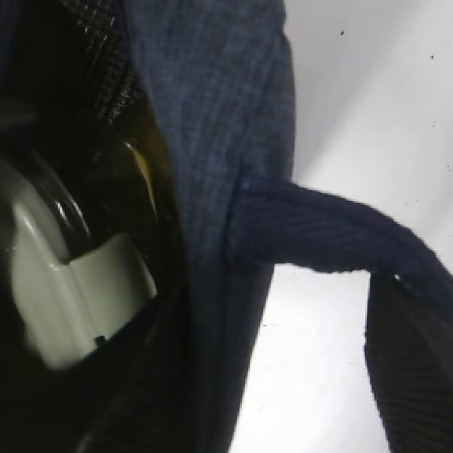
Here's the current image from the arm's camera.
Prompt: To get the tool pointing straight at the handle at (361, 235), which way do I go and by how much?
Response: right by 1.7 centimeters / up by 2.7 centimeters

Prompt: From the camera, how far is the handle at (361, 235)?
Response: 9.8 centimeters

